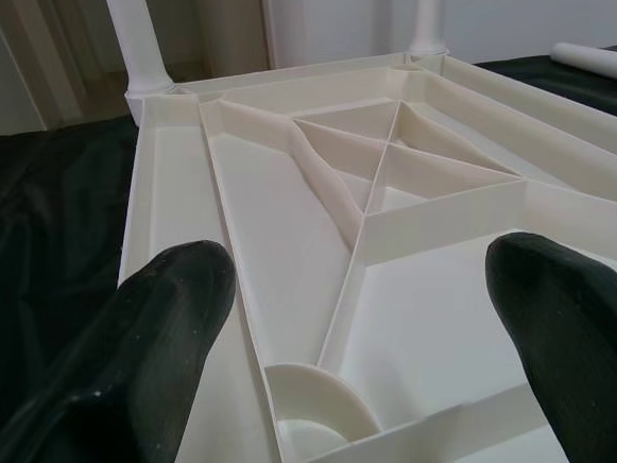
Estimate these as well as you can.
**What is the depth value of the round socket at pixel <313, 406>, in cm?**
14.3 centimeters

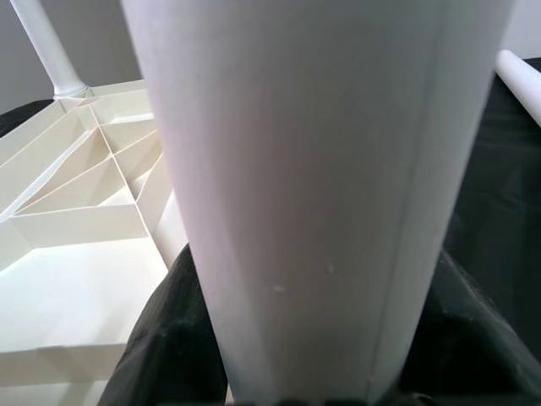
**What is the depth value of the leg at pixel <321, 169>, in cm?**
5.1 centimeters

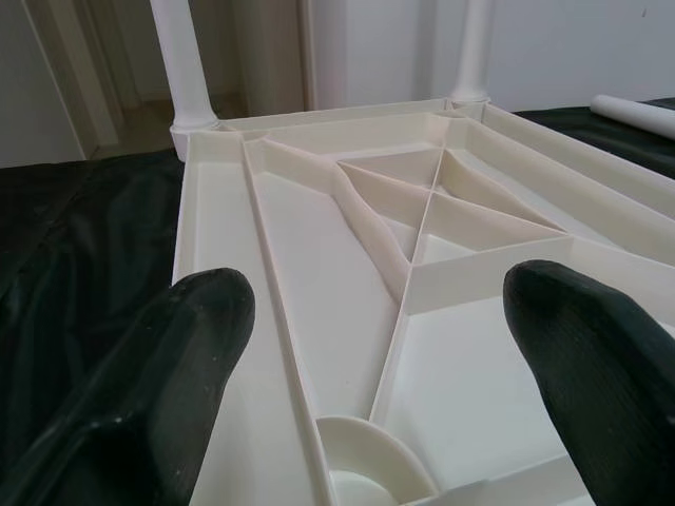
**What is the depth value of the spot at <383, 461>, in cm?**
13.9 centimeters

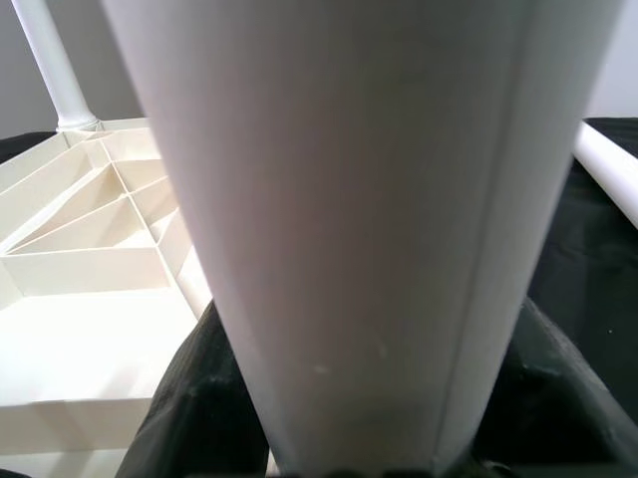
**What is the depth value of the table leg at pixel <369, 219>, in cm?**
5.0 centimeters

